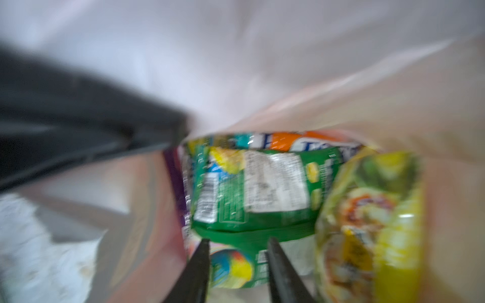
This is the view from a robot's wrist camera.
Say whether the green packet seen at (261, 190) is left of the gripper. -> no
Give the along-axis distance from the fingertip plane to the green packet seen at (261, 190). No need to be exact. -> around 5 centimetres
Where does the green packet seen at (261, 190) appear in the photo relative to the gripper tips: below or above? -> above
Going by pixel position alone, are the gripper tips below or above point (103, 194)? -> below
